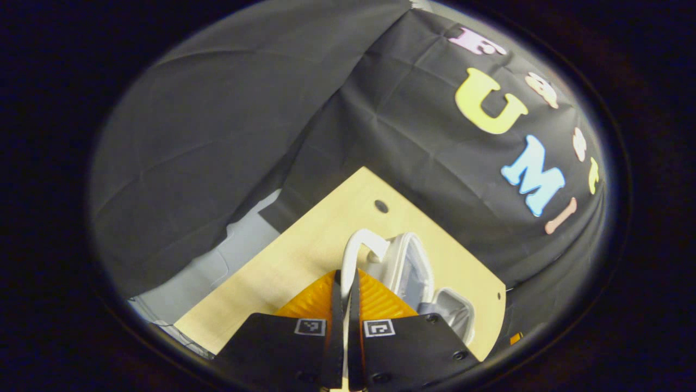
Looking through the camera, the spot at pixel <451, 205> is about 34.0 inches away.
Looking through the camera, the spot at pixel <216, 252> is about 35.2 inches away.
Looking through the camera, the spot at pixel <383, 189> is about 28.8 inches away.
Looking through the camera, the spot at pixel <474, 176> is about 29.2 inches away.
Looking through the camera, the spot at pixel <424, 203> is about 36.6 inches away.
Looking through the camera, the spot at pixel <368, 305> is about 3.4 inches away.
